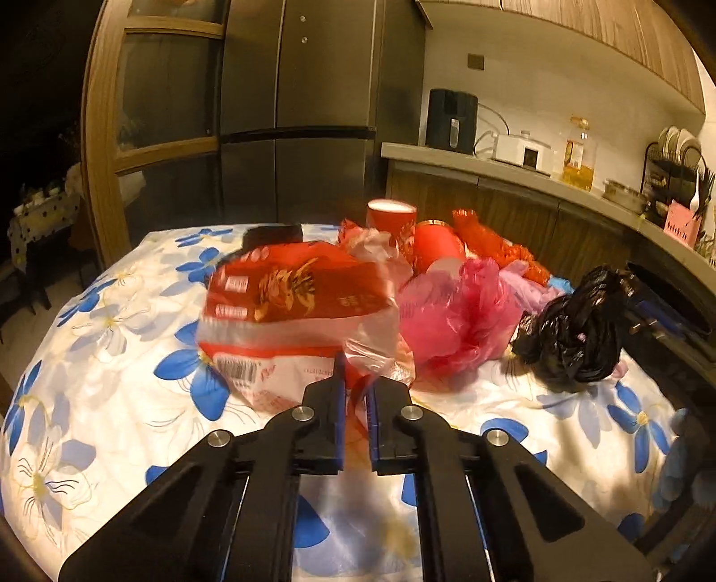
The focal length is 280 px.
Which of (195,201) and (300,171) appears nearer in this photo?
(300,171)

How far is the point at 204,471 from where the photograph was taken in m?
0.05

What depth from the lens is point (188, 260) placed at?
1.060 feet

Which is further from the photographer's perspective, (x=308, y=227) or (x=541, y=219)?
(x=541, y=219)

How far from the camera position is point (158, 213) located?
3.026ft

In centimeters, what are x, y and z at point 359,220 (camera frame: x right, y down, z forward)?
(1.0, -23.7, 89.3)

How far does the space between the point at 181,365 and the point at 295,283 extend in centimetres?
12.3

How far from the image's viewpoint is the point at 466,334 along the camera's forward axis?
0.16 meters

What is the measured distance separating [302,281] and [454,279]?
0.10 m

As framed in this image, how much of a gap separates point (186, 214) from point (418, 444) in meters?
1.34

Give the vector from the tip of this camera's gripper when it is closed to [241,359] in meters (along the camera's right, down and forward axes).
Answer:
(-0.065, 0.003, 0.015)

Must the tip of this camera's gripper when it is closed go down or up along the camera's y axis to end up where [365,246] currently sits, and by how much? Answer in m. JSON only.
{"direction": "up", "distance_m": 0.070}

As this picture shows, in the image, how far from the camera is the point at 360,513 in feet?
0.34

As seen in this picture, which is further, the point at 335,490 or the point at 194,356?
the point at 194,356

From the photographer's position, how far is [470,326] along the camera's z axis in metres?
0.16

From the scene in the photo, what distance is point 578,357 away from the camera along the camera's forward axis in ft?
0.53

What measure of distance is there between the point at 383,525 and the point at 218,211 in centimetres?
136.0

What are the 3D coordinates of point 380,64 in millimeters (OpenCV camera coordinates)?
(78, -727, 658)

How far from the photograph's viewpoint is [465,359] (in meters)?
0.16

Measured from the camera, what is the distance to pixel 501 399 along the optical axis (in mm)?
175

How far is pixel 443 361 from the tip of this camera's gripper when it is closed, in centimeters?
6.8

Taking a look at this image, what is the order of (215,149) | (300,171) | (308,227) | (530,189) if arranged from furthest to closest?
(215,149) → (300,171) → (530,189) → (308,227)

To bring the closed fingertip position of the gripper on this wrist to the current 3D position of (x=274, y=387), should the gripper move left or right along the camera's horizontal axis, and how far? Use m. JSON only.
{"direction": "left", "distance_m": 0.044}

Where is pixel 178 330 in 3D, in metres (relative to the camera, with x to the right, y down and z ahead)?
(-0.154, 0.033, 0.204)

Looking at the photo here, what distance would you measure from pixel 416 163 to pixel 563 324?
0.81 metres

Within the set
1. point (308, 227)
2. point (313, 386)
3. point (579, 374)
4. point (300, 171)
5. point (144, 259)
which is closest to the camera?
point (313, 386)

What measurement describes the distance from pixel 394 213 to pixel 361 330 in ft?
0.56
